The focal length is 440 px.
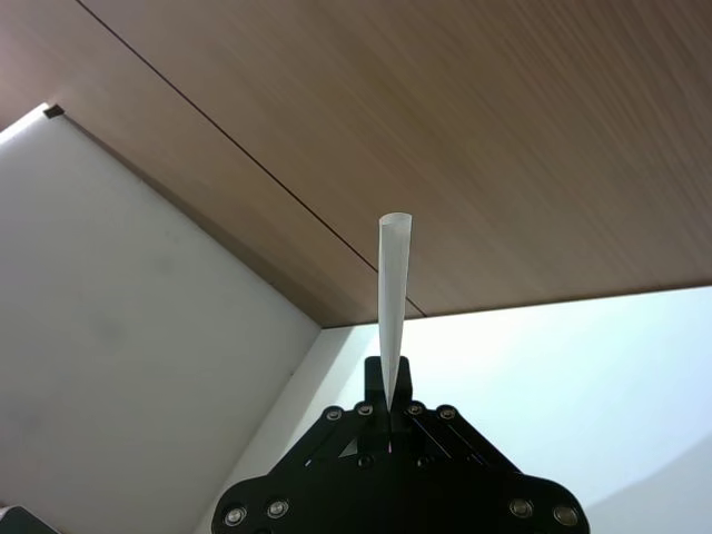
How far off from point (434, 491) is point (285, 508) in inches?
1.53

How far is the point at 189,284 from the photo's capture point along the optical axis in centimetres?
84.7

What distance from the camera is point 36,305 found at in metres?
0.717

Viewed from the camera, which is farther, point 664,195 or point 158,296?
point 158,296

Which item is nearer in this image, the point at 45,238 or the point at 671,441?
the point at 671,441

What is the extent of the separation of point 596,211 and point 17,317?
838 mm

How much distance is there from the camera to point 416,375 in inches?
23.98

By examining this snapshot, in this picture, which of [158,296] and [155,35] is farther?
[158,296]

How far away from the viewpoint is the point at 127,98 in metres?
0.613

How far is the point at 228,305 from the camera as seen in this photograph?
881mm

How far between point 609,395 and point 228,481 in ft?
2.369

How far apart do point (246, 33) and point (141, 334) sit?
0.592 metres

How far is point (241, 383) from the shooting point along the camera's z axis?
2.888 feet

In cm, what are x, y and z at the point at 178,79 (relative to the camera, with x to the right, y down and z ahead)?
(-21.5, -22.5, 52.0)

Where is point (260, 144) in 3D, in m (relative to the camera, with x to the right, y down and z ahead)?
(-0.121, -0.153, 0.542)

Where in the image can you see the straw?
(393, 289)

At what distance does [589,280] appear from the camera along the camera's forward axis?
17.52 inches

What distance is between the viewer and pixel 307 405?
79.8 cm
